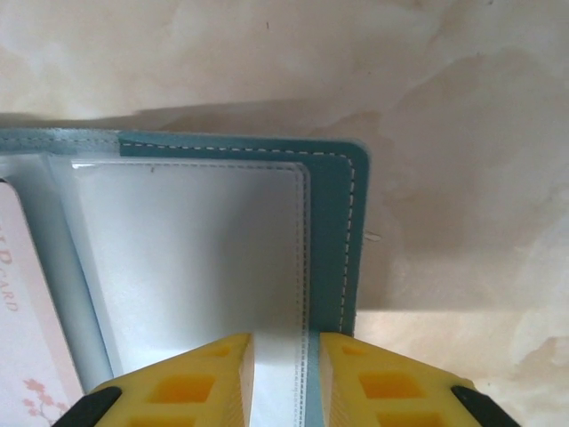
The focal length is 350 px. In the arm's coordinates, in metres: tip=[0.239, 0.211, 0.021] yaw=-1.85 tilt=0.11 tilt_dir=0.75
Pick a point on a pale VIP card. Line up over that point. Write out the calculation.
Pale VIP card: at (40, 386)
Going straight down, the gripper lands at: (288, 338)
Gap right in the picture ≈ -0.077 m
Gap up in the picture ≈ -0.021 m
Picture right, in the arm's axes = (cos(yaw), sin(yaw)) = (cos(-1.85), sin(-1.85)) = (-0.276, -0.961)
Picture up, in the arm's axes = (-sin(yaw), cos(yaw)) = (0.961, -0.276)
Move = gap right × picture right + gap up × picture up = -0.077 × (-0.276, -0.961) + (-0.021) × (0.961, -0.276) = (0.001, 0.080) m
Target = tip + move = (0.239, 0.211) + (0.001, 0.080) = (0.240, 0.291) m
Distance to move = √(0.001² + 0.080²) = 0.080 m
Already lined up (within 0.02 m)? 0.080 ≥ 0.02, so no
